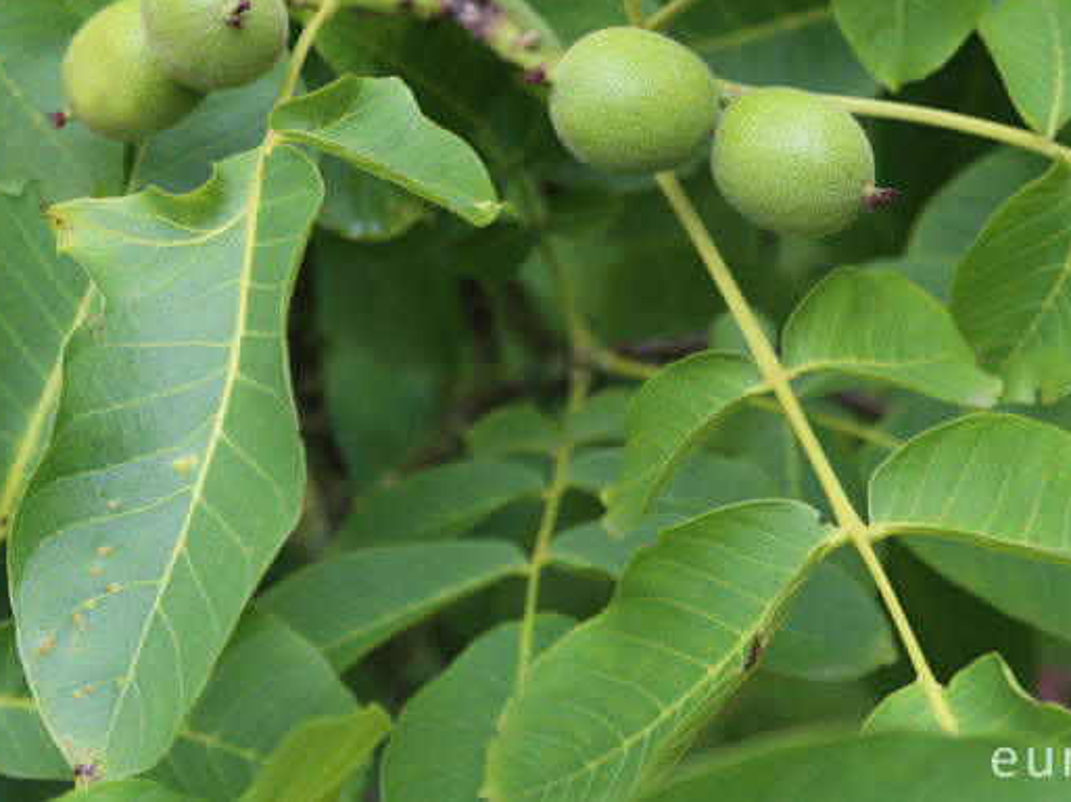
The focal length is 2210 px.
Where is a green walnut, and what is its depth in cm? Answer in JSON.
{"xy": [794, 163], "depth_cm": 49.7}
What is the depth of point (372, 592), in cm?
55.2
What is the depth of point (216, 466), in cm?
45.3
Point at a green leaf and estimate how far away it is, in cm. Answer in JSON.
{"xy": [163, 456], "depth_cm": 45.4}
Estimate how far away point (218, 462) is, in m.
0.45
